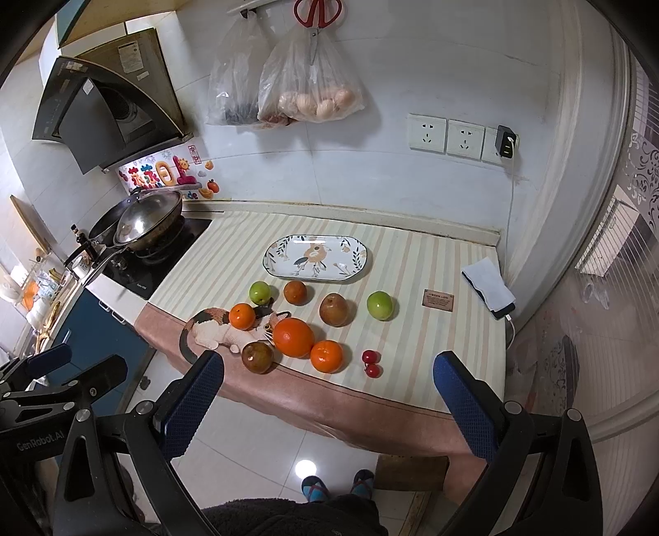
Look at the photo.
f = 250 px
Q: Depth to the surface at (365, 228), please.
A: The camera sees the surface at (365, 228) at a depth of 29.3 inches.
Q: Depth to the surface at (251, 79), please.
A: The camera sees the surface at (251, 79) at a depth of 16.1 inches.
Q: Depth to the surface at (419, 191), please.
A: The camera sees the surface at (419, 191) at a depth of 24.3 inches.
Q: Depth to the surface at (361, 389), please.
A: The camera sees the surface at (361, 389) at a depth of 17.6 inches.
